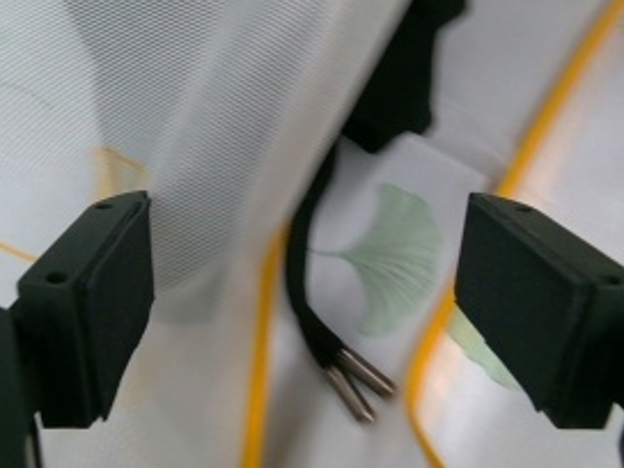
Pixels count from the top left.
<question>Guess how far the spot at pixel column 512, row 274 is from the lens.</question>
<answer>9.1 cm</answer>
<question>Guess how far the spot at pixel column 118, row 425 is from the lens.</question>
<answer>15.9 cm</answer>
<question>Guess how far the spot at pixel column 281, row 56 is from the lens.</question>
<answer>10.3 cm</answer>
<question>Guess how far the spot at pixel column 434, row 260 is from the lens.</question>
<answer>17.4 cm</answer>
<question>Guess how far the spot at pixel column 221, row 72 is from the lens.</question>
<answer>10.6 cm</answer>
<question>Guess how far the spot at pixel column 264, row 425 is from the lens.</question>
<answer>15.9 cm</answer>
